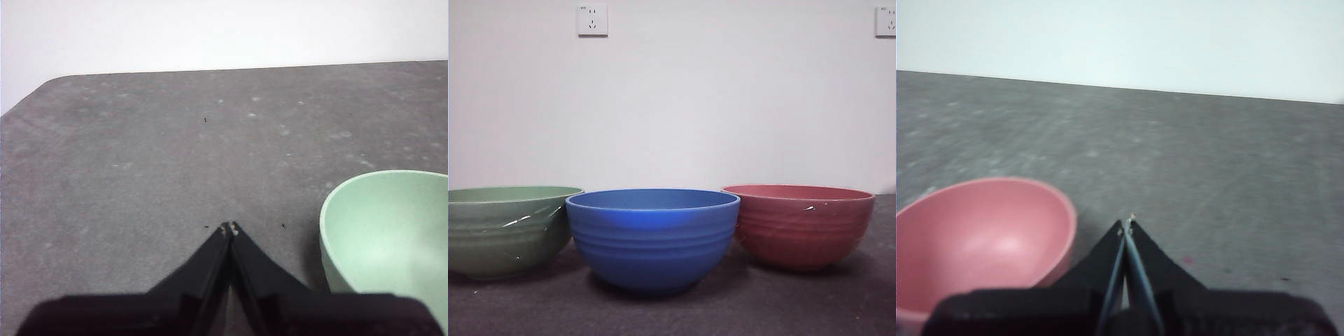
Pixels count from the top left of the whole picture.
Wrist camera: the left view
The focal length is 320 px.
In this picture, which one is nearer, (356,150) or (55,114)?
(356,150)

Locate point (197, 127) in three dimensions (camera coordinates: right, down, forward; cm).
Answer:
(-5.0, -6.3, 49.4)

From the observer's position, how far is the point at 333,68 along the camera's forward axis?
747 mm

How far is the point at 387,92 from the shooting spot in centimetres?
60.5

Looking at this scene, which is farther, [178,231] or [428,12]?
[428,12]

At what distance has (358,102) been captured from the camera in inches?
22.21

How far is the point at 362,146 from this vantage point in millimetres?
434

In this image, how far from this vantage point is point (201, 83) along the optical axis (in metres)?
0.677

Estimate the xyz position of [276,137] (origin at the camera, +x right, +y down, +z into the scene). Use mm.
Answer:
(69, -45, 459)

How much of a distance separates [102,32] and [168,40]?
0.465ft

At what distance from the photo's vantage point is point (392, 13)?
729 millimetres

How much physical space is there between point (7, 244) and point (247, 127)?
1.094 feet

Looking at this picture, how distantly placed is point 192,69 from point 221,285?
72.1 centimetres

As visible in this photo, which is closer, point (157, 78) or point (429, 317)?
point (429, 317)

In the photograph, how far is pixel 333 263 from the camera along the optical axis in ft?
0.568

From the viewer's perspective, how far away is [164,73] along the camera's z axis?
740mm

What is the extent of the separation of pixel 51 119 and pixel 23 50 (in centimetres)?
30.3
